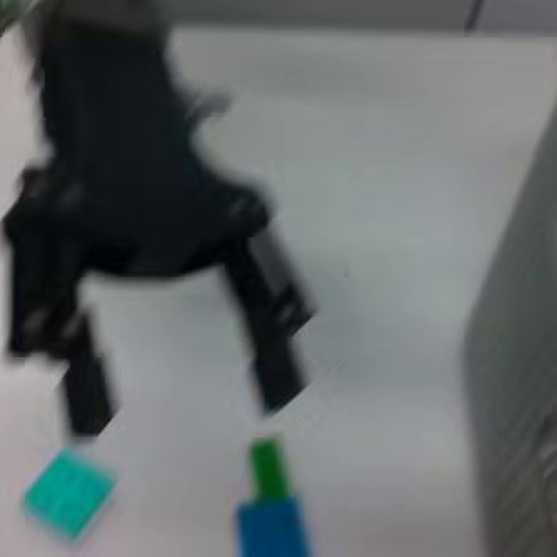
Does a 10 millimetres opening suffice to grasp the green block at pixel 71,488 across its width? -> nope
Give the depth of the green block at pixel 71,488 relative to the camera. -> Close to 355 millimetres.
